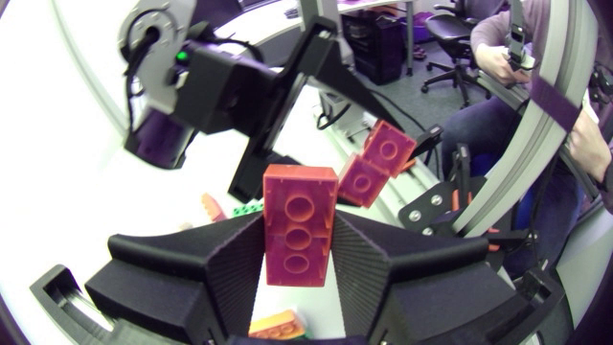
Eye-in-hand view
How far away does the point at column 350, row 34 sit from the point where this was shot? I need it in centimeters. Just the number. 163.8
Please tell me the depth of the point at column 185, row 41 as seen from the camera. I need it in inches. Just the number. 6.1
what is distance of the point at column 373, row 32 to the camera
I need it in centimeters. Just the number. 135.5
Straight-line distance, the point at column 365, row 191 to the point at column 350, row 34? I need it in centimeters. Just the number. 188.6
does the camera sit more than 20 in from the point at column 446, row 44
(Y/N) Y.
